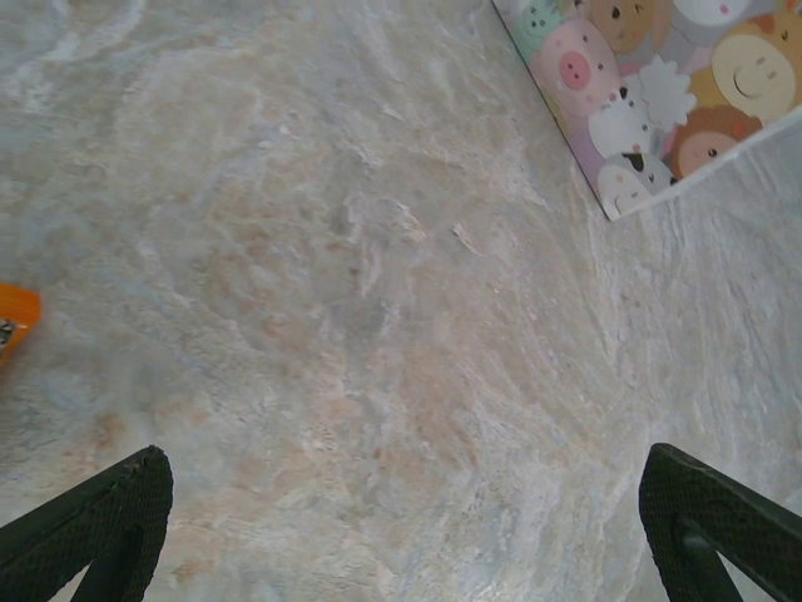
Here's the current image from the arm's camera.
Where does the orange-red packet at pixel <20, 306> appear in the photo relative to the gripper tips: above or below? above
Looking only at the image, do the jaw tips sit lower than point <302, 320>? yes
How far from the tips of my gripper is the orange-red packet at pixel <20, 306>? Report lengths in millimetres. ~171 mm
